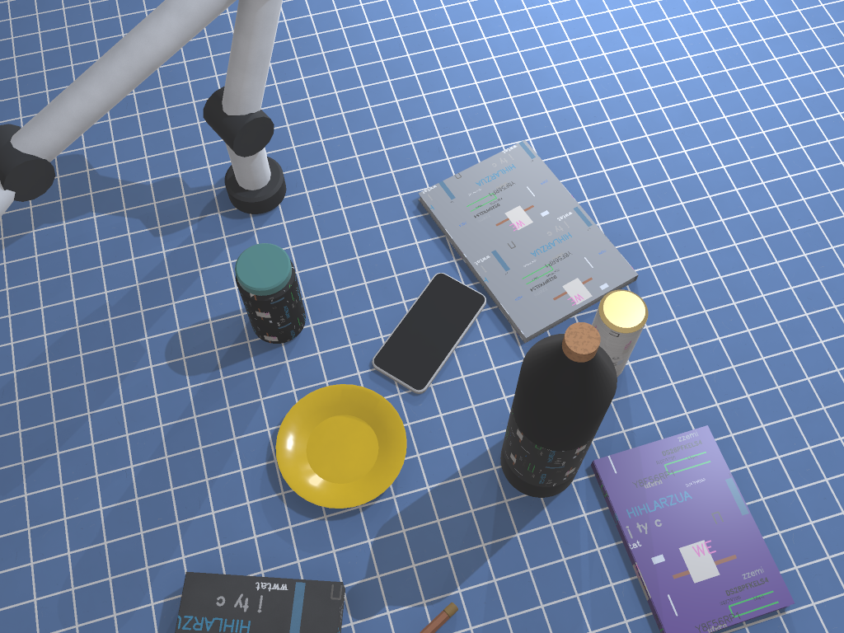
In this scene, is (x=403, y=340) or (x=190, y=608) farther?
(x=403, y=340)

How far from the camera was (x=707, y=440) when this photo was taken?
1.019 metres

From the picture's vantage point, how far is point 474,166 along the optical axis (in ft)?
3.940

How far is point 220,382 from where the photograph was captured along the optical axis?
1069mm

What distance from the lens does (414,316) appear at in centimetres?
110.2

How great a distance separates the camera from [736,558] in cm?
95.7

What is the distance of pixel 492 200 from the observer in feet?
3.854

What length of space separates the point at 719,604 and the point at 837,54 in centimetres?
83.7

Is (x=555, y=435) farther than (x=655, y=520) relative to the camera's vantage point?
No

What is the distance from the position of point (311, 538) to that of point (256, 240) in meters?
0.397

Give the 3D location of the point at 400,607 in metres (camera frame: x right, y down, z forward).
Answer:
(-0.022, 0.307, 0.948)

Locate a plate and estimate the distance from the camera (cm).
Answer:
(341, 446), 102.7 cm

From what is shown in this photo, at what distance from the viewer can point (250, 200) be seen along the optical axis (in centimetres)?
115.2

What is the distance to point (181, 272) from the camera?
3.740 ft

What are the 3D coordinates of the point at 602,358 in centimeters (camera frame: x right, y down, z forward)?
(15.9, 3.7, 78.8)

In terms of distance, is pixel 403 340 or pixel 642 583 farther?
pixel 403 340

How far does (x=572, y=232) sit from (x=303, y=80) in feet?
1.485

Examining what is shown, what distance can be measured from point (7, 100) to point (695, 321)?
0.988 meters
